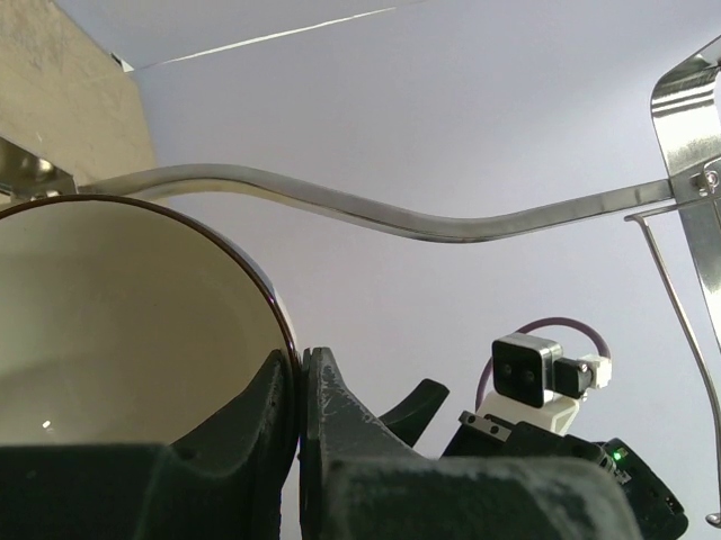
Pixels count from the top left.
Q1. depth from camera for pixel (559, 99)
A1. About 69.8 cm

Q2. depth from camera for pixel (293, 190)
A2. About 21.6 cm

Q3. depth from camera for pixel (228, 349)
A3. About 14.6 cm

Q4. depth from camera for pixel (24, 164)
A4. About 18.5 cm

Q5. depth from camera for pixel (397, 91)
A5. About 67.8 cm

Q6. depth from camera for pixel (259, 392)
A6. About 10.4 cm

